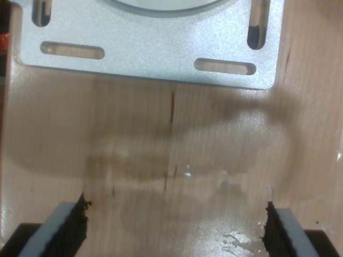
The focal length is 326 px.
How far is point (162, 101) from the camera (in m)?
0.172
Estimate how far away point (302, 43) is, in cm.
17.2
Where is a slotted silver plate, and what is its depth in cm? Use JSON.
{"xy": [156, 59], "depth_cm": 16.6}
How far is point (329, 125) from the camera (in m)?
0.177
